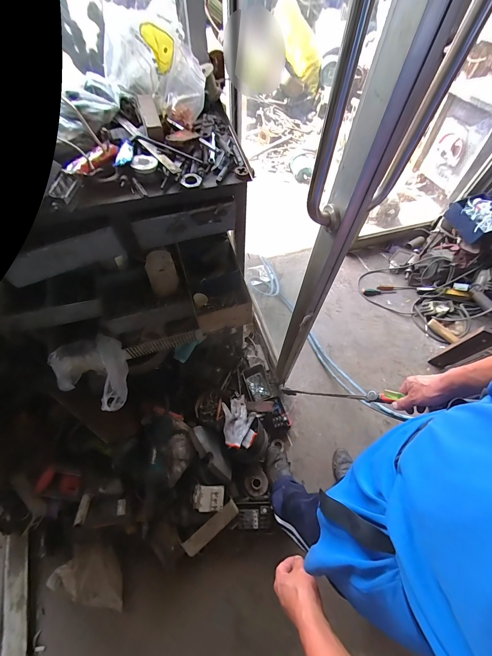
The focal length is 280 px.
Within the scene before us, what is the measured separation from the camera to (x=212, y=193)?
0.601 metres

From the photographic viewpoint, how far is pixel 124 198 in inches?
22.08

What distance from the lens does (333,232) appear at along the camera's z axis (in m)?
0.528

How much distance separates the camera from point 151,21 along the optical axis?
21.66 inches

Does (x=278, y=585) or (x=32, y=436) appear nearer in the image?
(x=278, y=585)

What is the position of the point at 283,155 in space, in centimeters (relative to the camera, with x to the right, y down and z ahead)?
(30.0, -136.2, 222.1)

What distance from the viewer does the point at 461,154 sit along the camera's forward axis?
1561mm

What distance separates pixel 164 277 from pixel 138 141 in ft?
0.944

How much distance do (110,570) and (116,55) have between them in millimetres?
1522

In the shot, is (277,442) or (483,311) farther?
(483,311)

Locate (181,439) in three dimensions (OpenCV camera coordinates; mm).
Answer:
(-241, 421, 1024)

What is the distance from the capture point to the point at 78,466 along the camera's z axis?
0.949 metres

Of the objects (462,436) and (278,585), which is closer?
(462,436)

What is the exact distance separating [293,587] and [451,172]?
207.6cm

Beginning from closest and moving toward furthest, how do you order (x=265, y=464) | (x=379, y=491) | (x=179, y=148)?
(x=379, y=491), (x=179, y=148), (x=265, y=464)

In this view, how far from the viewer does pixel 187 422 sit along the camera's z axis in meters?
1.131

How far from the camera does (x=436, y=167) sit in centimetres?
164.8

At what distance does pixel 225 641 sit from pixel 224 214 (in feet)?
4.630

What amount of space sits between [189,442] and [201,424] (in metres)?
0.099

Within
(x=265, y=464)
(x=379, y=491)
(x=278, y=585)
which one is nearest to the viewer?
(x=379, y=491)

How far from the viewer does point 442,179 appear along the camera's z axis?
1.700 metres

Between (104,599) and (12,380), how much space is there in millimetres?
846

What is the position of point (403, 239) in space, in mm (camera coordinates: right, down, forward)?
(970, -537, 1694)
